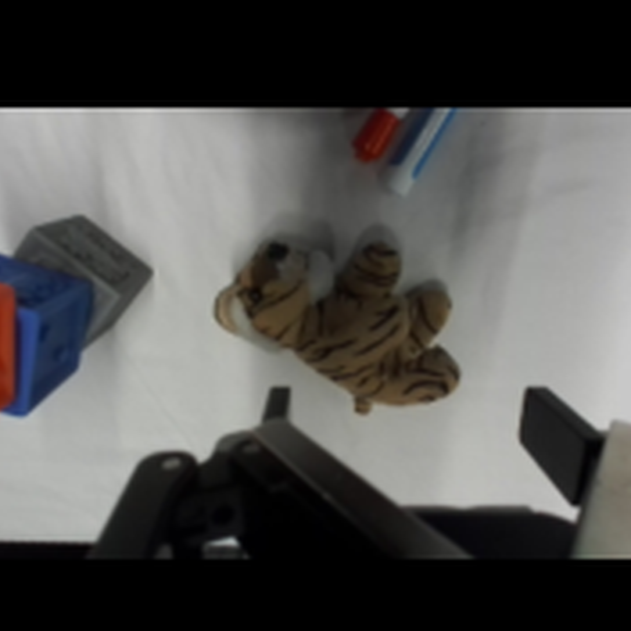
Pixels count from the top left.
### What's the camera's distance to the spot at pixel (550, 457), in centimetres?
12.8

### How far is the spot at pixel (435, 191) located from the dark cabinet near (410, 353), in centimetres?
Not in view

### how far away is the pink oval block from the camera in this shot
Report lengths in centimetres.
No pink oval block in this image

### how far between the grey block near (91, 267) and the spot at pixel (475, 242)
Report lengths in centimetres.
23.0

